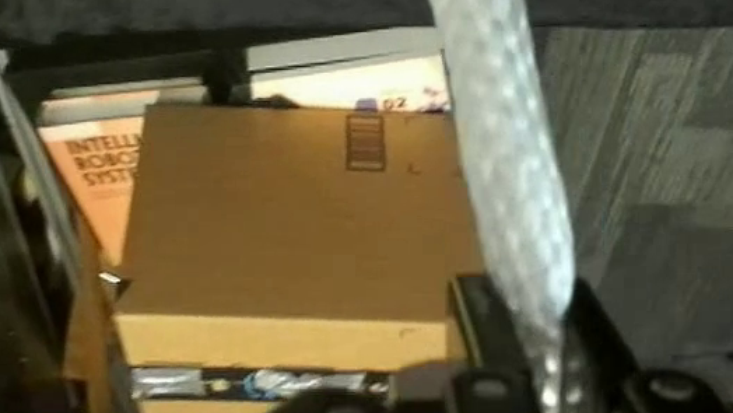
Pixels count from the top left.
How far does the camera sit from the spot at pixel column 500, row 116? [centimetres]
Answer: The spot at pixel column 500, row 116 lies at roughly 15.3 centimetres from the camera.
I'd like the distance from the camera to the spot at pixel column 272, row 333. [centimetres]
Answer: In camera coordinates, the spot at pixel column 272, row 333 has a depth of 95.9 centimetres.
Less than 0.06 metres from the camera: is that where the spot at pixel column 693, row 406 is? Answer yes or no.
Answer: No.
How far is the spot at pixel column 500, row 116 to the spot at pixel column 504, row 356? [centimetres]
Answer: Going straight from the spot at pixel column 500, row 116 to the spot at pixel column 504, row 356 covers 3.6 centimetres.
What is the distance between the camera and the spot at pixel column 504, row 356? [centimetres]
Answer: The spot at pixel column 504, row 356 lies at roughly 14.0 centimetres from the camera.
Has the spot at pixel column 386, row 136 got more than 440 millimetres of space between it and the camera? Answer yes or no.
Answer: Yes.
